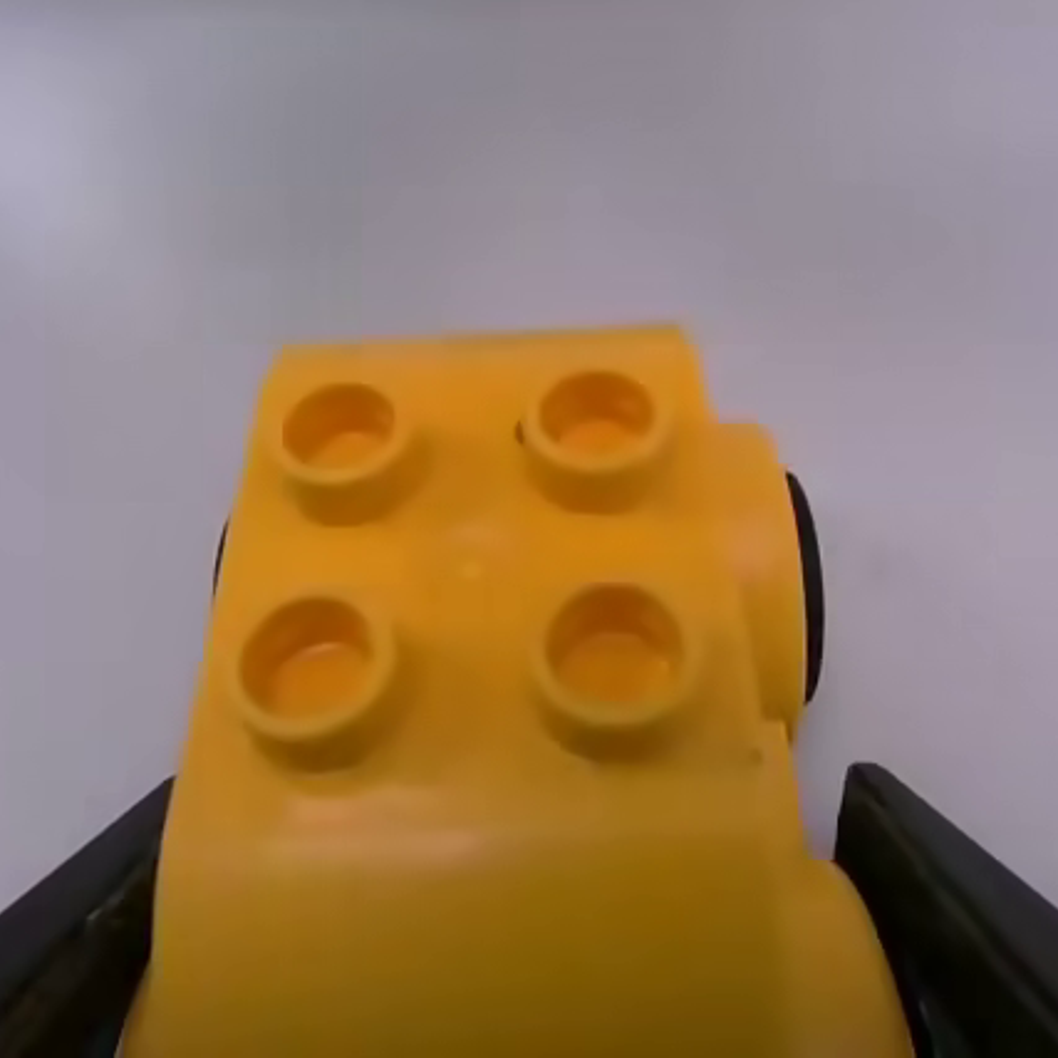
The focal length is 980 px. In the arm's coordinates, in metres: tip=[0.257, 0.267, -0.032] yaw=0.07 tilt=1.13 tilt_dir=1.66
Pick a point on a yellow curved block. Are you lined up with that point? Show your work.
Yellow curved block: pixel (484, 816)
Where the gripper would land if lowered vertically: (530, 831)
Error right in the picture ~ 0.000 m
Error up in the picture ~ -0.014 m
Picture right, in the arm's axes = (cos(yaw), sin(yaw)) = (cos(0.07), sin(0.07)) = (0.998, 0.070)
Picture up, in the arm's axes = (-sin(yaw), cos(yaw)) = (-0.070, 0.998)
Move = error right * picture right + error up * picture up = 0.000 * (0.998, 0.070) + (-0.014) * (-0.070, 0.998) = (0.001, -0.014) m
Goal = tip + move = (0.257, 0.267) + (0.001, -0.014) = (0.258, 0.253) m
Distance to move = sqrt(0.001**2 + (-0.014)**2) = 0.014 m
Lined up (within 0.02 m)? 0.014 < 0.02, so yes
